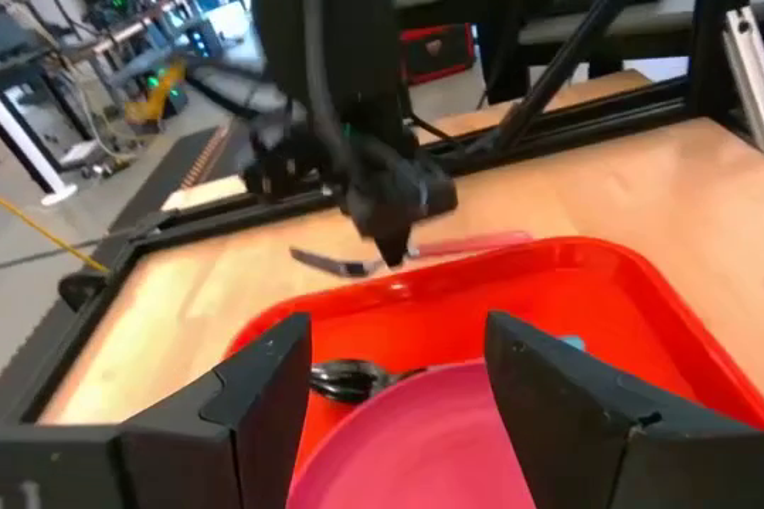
sideways alignment to the red tray at (576, 284) (centimeters) = right by 16.9
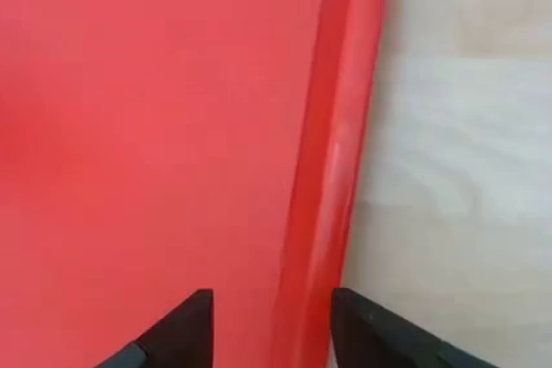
sideways alignment to the red tray at (88, 153) (centimeters) = left by 6.4
